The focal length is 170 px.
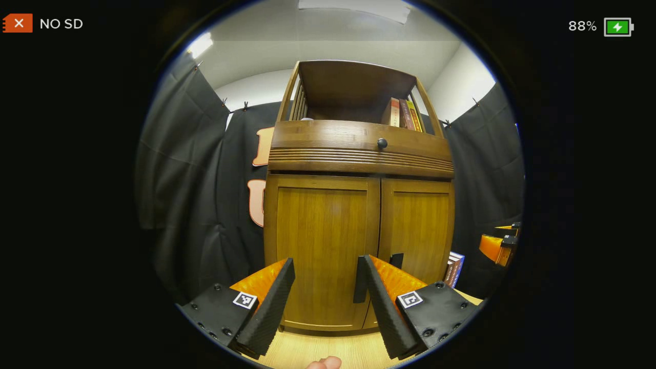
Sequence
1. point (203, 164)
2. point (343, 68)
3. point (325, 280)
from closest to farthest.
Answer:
1. point (325, 280)
2. point (343, 68)
3. point (203, 164)

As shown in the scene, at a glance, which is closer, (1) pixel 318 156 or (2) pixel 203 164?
(1) pixel 318 156

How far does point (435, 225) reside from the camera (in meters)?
0.362

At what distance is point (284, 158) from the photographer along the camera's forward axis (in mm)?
371

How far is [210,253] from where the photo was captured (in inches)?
34.66

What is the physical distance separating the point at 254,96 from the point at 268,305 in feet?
6.935

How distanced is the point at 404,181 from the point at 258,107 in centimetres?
123.6

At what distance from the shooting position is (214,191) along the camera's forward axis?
1012 millimetres

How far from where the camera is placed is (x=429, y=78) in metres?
1.520

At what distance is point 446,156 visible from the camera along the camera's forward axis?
38.8 cm

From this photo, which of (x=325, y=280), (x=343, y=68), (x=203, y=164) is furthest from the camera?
(x=203, y=164)

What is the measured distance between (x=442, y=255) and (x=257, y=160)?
110.5 cm

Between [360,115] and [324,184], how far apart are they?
0.639m

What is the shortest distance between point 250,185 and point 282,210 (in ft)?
2.399

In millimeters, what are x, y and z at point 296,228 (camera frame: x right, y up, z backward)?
(-69, -109, -352)

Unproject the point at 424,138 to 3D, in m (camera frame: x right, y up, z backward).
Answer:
(0.276, 0.156, -0.389)

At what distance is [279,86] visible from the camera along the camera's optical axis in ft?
5.026

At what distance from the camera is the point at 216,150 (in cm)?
106.6

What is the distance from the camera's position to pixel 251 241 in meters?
0.973

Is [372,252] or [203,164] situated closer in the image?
[372,252]

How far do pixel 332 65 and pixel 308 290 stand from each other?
902 mm

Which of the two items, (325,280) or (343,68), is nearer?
(325,280)

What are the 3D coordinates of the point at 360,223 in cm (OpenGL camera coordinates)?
(7.3, -9.5, -35.3)
